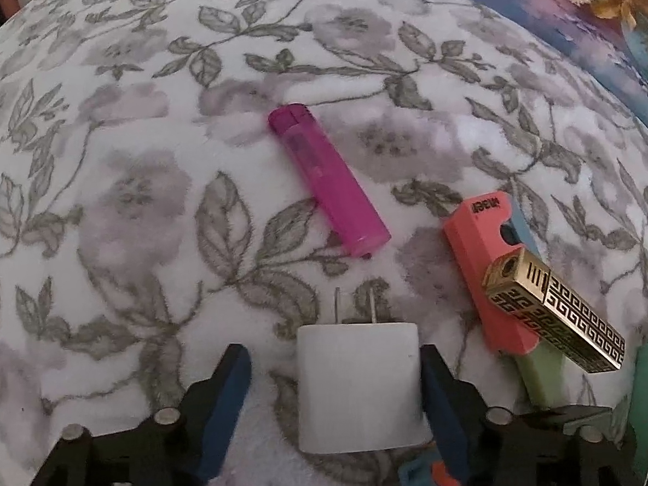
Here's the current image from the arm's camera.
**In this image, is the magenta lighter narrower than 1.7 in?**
yes

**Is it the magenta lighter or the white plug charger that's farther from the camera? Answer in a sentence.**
Of the magenta lighter and the white plug charger, the more distant from the viewpoint is the magenta lighter.

